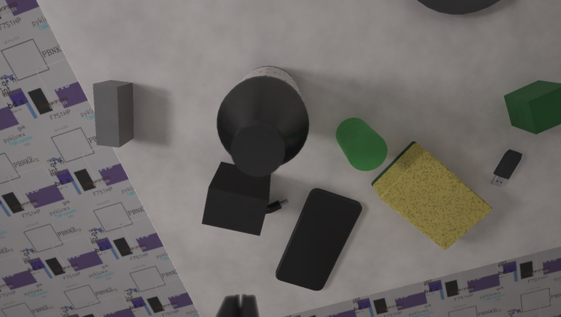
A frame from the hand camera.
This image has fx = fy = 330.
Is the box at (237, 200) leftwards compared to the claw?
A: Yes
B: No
A
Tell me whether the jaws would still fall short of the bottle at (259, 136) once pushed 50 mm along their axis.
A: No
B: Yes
B
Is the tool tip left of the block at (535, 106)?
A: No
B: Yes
B
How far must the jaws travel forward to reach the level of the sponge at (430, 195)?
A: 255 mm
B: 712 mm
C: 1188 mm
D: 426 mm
A
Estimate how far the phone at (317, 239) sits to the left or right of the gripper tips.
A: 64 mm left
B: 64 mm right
B
